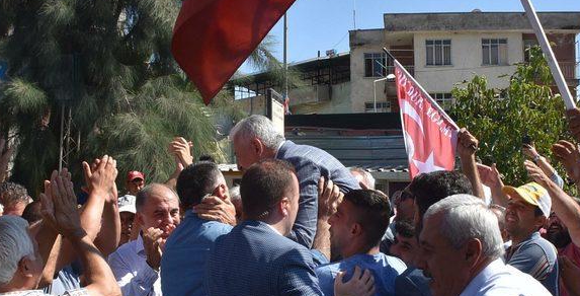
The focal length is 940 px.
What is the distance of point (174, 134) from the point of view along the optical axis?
17.3 metres

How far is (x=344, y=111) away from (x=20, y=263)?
1721 inches

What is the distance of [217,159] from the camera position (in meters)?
18.9

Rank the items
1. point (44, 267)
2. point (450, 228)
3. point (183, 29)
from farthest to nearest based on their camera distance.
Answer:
point (183, 29) > point (44, 267) > point (450, 228)

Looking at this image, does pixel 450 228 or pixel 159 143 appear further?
pixel 159 143

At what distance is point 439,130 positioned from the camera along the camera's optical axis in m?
8.02

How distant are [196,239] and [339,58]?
4483cm

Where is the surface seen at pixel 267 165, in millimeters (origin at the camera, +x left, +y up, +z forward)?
(93, -74, 3913)

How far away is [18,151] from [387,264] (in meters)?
14.2

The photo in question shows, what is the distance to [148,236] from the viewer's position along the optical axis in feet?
16.9

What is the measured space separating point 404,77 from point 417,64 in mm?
34598

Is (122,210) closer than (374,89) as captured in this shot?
Yes

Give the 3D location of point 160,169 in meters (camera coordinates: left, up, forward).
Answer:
(2.27, -0.38, 16.45)

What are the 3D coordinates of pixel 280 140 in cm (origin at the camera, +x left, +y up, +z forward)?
(5, 4, 522)

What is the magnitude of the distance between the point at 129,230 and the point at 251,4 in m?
2.08

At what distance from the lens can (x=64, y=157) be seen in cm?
1695

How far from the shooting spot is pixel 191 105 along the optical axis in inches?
684

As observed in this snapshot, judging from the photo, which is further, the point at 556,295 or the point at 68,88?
the point at 68,88

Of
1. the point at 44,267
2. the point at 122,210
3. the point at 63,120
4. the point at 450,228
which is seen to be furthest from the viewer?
the point at 63,120

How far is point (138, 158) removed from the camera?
1626 centimetres

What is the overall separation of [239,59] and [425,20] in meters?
36.8

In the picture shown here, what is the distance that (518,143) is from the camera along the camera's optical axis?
18584mm

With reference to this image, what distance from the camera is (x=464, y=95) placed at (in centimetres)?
2005
